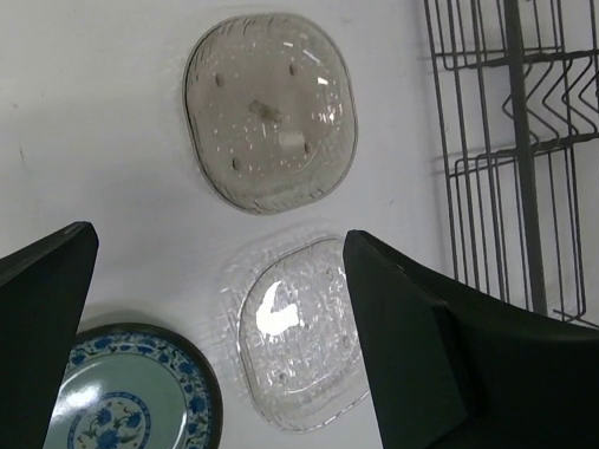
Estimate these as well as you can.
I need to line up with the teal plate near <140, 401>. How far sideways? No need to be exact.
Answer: Left 6 cm.
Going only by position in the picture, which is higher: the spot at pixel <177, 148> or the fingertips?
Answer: The spot at pixel <177, 148>.
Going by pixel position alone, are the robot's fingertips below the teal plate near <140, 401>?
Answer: No.
